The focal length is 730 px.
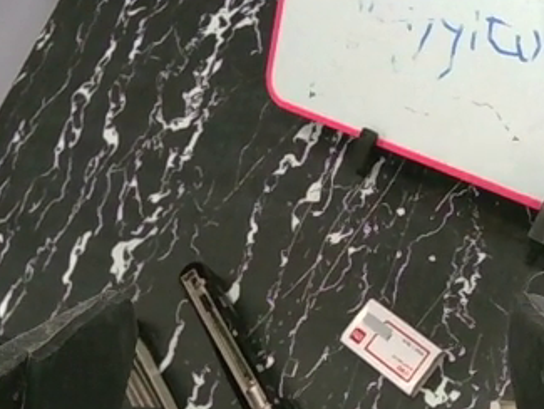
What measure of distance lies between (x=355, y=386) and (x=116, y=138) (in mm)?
366

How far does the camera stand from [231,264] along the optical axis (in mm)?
614

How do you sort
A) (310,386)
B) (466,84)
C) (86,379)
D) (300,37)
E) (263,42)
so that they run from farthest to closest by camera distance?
(263,42), (300,37), (310,386), (466,84), (86,379)

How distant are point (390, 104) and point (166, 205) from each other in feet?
0.789

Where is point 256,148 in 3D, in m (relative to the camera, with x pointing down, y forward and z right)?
(-0.050, 0.656, -0.011)

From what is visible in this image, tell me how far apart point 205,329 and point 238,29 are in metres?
0.308

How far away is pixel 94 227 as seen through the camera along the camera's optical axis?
0.701m

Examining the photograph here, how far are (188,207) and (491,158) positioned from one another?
11.28 inches

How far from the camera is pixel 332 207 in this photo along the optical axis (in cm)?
59.4

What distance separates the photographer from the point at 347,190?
59.4 cm

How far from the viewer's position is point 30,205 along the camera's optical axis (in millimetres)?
753

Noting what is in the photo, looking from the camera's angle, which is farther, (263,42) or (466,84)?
(263,42)

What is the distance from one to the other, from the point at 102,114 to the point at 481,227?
418 mm

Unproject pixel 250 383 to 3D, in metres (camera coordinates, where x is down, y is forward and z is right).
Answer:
(0.129, 0.528, -0.014)

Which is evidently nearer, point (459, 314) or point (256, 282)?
point (459, 314)

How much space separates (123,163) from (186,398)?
0.252m

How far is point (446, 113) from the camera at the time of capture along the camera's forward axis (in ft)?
1.662

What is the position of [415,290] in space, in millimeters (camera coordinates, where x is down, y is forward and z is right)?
(64, 529, 107)

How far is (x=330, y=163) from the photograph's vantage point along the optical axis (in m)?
0.614

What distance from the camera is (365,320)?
0.525m

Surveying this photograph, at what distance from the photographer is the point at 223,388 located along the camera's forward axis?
566 mm

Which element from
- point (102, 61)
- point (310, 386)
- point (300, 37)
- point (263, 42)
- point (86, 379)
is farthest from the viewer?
point (102, 61)

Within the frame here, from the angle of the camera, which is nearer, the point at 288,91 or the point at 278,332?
the point at 278,332
